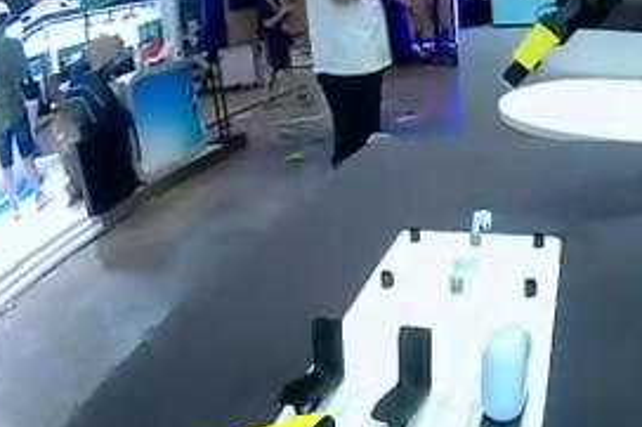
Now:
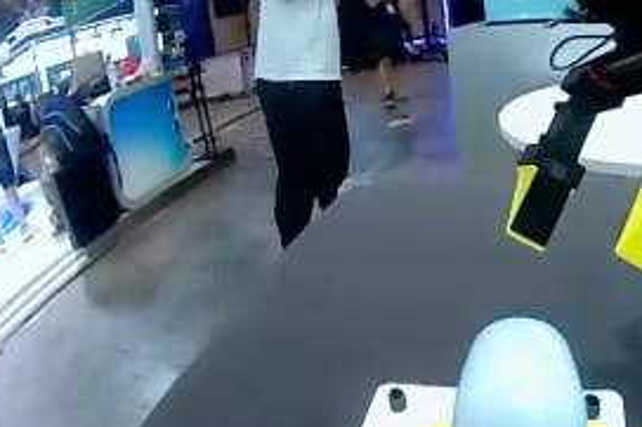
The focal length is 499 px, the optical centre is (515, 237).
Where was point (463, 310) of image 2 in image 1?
[459, 205]
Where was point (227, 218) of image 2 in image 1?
[239, 196]
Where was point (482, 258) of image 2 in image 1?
[475, 181]
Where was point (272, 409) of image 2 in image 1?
[323, 252]
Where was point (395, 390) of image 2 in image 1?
[412, 234]
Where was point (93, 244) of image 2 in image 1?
[108, 212]
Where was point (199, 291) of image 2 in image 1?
[212, 257]
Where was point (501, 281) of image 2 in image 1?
[487, 193]
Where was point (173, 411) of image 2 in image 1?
[246, 258]
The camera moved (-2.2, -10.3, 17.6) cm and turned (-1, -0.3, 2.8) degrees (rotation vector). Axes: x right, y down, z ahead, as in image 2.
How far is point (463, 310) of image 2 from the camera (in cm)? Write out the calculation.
Same point in image 1: (459, 205)
Lens distortion: small
With the camera's turn undone = (459, 205) rotated by (1, 0.3, -2.8) degrees = (460, 199)
Shift in y = 199 - 310 = -111 px
Pixels from centre = 199 - 237 = -38 px
Depth = (focal length * move down - pixels from centre * move ahead) / shift = (499 * (-10.3) - (-38) * 17.6) / (-111) = (-5139.7 - (-668.8)) / (-111) = -4470.9 / (-111) = 40.3 cm
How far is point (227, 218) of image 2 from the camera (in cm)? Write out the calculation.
Same point in image 1: (239, 196)
Lens distortion: too large to triangulate
Depth by eye: about 236.2 cm
